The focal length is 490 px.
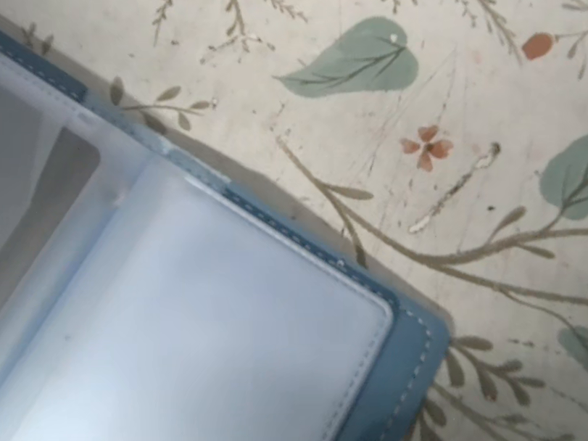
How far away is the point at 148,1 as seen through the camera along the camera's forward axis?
0.429ft

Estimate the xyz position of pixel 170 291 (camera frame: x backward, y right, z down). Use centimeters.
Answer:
(-11.3, -2.6, 1.4)

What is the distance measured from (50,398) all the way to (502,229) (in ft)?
0.339

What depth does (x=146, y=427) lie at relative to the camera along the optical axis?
0.108 metres

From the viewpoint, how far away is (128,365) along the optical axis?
11.1cm

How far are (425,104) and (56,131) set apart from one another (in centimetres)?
8.6

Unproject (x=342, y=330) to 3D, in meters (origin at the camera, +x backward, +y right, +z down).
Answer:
(-0.106, 0.011, 0.022)

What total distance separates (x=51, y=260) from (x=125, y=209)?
0.018m

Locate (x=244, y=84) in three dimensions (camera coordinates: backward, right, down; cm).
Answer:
(-12.3, -1.1, -3.1)

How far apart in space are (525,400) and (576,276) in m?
0.028

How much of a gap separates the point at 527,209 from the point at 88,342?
101mm

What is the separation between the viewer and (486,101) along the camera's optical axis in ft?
0.372

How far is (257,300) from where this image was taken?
4.32 inches

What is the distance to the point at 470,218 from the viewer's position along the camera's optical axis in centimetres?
10.9

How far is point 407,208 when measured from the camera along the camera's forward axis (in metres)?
0.111

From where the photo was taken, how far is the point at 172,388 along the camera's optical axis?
109mm

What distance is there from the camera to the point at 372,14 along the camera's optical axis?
0.122m

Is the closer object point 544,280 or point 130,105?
point 544,280

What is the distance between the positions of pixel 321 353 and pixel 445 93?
65mm
